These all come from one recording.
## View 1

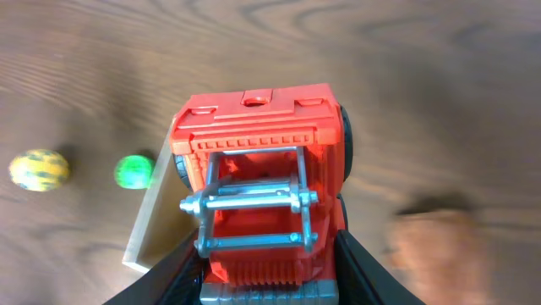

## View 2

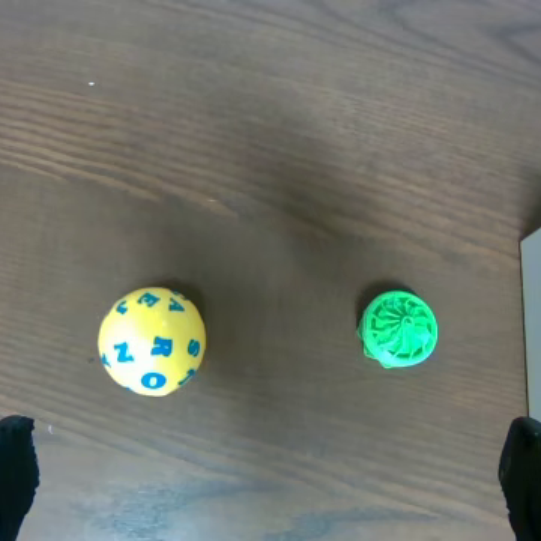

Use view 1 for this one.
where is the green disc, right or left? Left.
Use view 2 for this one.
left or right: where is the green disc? Right.
